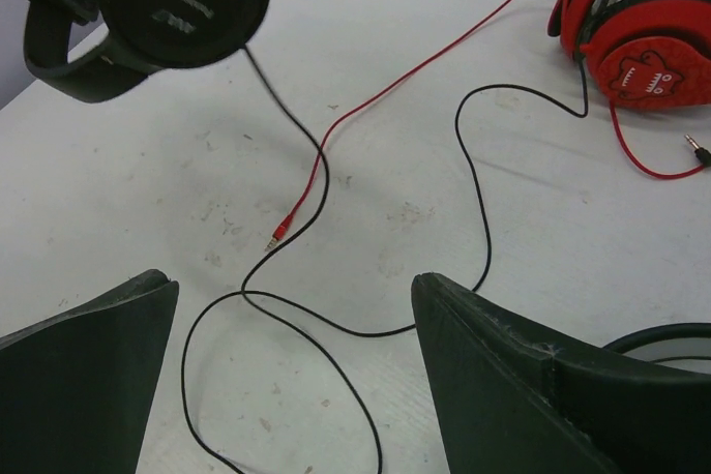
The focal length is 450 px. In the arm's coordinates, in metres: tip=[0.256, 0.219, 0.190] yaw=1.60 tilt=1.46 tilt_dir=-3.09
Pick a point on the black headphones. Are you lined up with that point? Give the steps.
Black headphones: pixel (180, 20)
Going straight down, the gripper lands at: (373, 402)
Gap right in the image ~ -0.035 m
Gap up in the image ~ 0.102 m
Image right, in the arm's axes = (cos(yaw), sin(yaw)) = (cos(1.60), sin(1.60)) = (-0.029, 1.000)
Image up, in the arm's axes = (-sin(yaw), cos(yaw)) = (-1.000, -0.029)
Move = gap right * image right + gap up * image up = -0.035 * (-0.029, 1.000) + 0.102 * (-1.000, -0.029) = (-0.101, -0.038) m
Target = tip + move = (0.256, 0.219) + (-0.101, -0.038) = (0.155, 0.181) m
Length of the move = sqrt((-0.101)**2 + (-0.038)**2) = 0.108 m
Lined up (within 0.02 m)? 0.108 >= 0.02, so no
